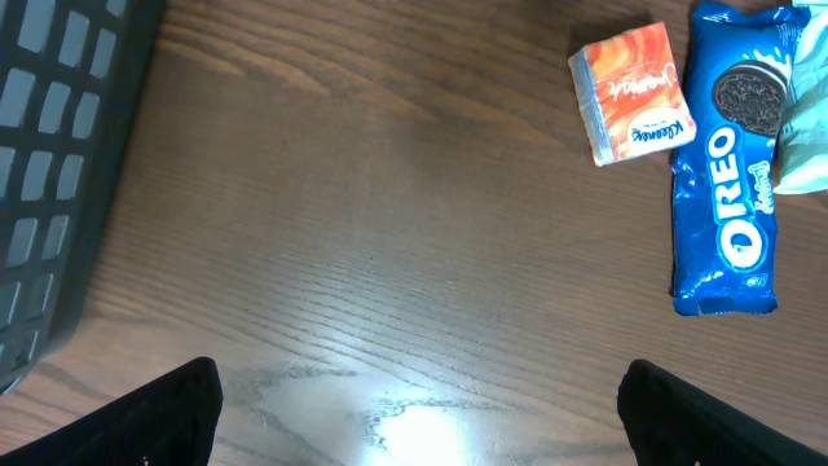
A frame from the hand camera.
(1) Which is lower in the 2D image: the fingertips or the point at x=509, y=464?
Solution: the point at x=509, y=464
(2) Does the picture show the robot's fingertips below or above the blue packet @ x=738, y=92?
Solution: below
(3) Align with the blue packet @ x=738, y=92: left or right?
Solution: right
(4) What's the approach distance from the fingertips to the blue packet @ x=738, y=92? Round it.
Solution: 7 in
